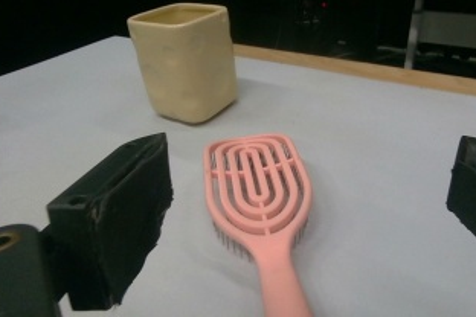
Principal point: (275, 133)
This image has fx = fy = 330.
In the camera's frame, with x right, y down, z forward, what is the (x, y, z) position of the cup in centimetres?
Answer: [-8.7, -8.9, 30.5]
Where in 3D space is the pink vented hairbrush, relative to the camera? Use the camera axes x right, y down, z forward and give the answer in centimetres.
Answer: [-1.2, 3.9, 23.2]
